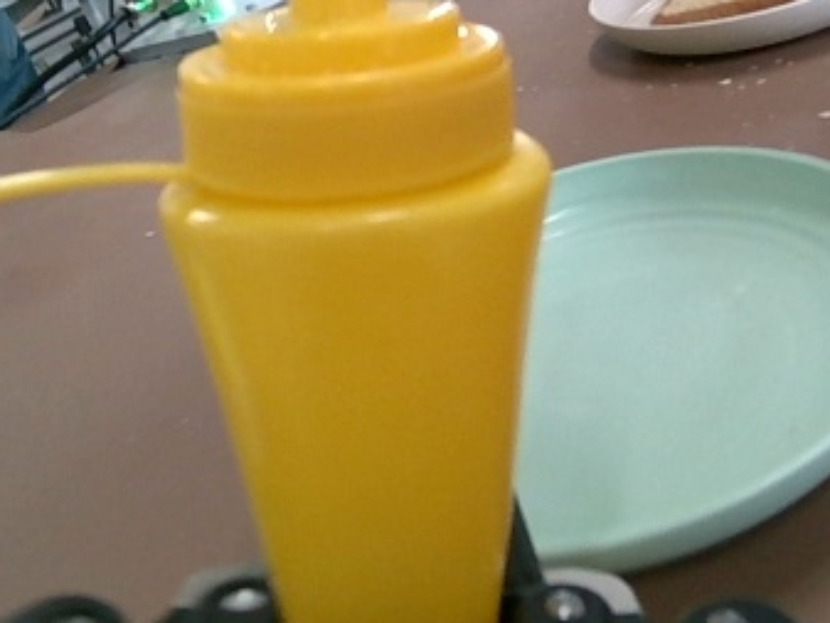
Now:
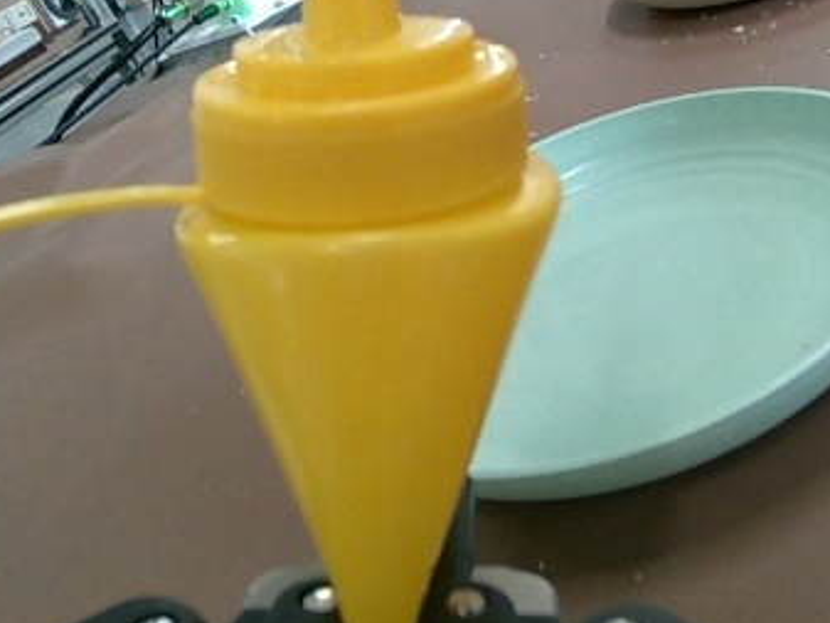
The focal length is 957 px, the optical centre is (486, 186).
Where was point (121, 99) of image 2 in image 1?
[79, 90]
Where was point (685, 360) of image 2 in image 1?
[665, 435]
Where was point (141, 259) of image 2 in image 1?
[88, 264]
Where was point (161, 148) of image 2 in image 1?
[122, 143]
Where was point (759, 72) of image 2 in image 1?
[746, 130]
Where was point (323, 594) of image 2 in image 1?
on the gripper
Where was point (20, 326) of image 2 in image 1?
out of view
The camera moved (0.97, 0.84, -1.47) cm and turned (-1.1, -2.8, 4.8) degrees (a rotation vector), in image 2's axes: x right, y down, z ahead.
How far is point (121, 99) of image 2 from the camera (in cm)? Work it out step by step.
In image 1: (79, 90)
Lens distortion: small
Without the rotation = (79, 90) rotated by (1.1, 2.8, -4.8) degrees = (125, 105)
Disparity in y = 105 - 99 = 6 px, too small to triangulate
Estimated depth ≈ 103.7 cm
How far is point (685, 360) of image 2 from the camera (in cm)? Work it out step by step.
In image 1: (665, 435)
Lens distortion: small
Without the rotation = (665, 435) rotated by (1.1, 2.8, -4.8) degrees = (733, 400)
Disparity in x = 733 - 685 = 48 px
Pixels from centre = 733 - 486 = 247 px
Depth = (focal length · move right - pixels from centre · move ahead) / disparity = (957 · 0.97 - 247 · (-1.47)) / 48 = (928.29 - (-363.09)) / 48 = 1291.38 / 48 = 26.9 cm
